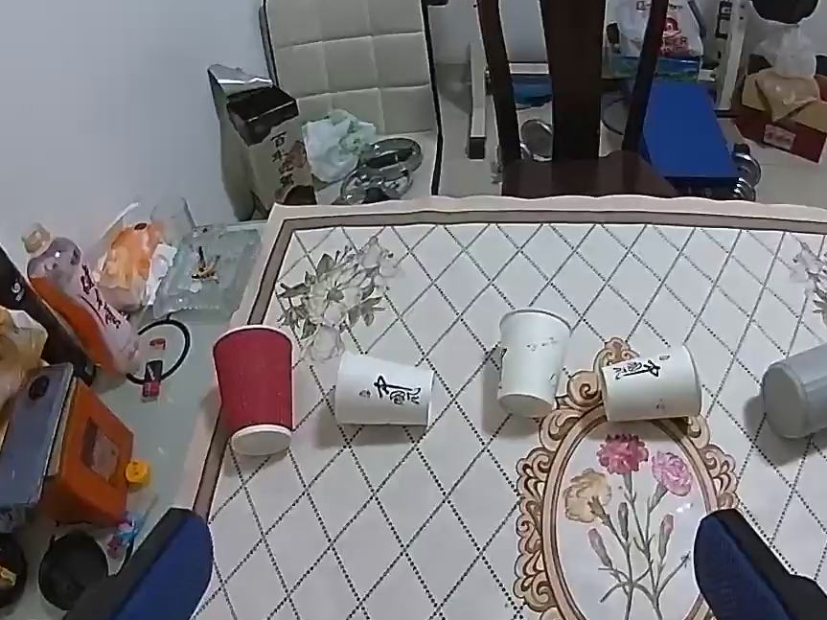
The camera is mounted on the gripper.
Left or right: which direction should I push the oval floral medallion located at <612, 501> to widen its gap from the photo's centre line?
Answer: right
Suppose the lens faces south horizontally: is the oval floral medallion located at <612, 501> more to the east or west of the image centre?
Answer: west
If a gradient fades the image to black at its top edge, which of the white printed cup located at <644, 388> or the oval floral medallion located at <612, 501> would be dimmed more?
Answer: the white printed cup
